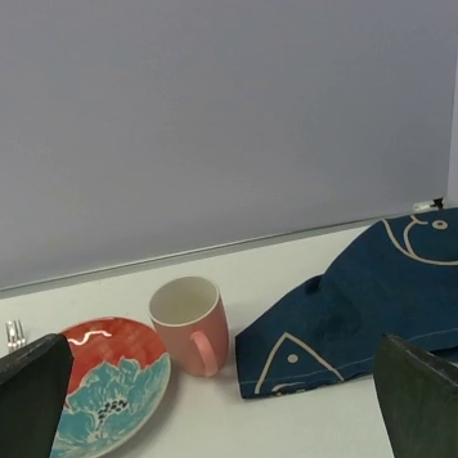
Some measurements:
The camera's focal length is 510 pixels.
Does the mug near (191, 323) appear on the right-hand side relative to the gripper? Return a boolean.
False
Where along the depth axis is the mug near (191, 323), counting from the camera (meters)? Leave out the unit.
0.523
